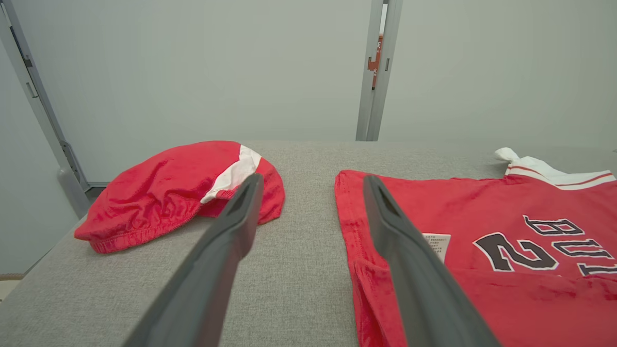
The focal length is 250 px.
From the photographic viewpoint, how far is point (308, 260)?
9.89 inches

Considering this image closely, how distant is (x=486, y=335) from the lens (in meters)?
0.050

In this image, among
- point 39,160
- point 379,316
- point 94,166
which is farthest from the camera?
point 94,166

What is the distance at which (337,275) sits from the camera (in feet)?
0.789

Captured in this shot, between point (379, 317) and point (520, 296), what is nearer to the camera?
point (379, 317)

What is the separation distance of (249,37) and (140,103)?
39.6cm

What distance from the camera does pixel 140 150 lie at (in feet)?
2.733

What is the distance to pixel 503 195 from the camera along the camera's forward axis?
33.9 cm

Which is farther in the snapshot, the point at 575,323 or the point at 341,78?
the point at 341,78

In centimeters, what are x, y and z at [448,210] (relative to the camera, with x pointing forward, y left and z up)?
(31.0, -17.3, -4.5)

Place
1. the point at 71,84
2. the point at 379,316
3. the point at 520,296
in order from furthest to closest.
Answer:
1. the point at 71,84
2. the point at 520,296
3. the point at 379,316

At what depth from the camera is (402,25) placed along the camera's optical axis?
0.678m

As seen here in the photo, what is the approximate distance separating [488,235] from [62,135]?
45.50 inches

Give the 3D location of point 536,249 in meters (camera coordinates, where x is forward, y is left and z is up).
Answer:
(0.264, -0.245, -0.082)

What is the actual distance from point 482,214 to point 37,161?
0.903m

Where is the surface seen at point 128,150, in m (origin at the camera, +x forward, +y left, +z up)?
(0.829, 0.606, 0.079)

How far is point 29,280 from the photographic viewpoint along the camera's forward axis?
235 mm

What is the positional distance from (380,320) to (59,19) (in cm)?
100.1

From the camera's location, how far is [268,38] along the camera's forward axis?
68.1 cm

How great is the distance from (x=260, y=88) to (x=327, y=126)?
0.237 meters

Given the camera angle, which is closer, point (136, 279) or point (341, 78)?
point (136, 279)

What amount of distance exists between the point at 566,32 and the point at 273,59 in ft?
2.820

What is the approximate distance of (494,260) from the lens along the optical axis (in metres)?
0.248
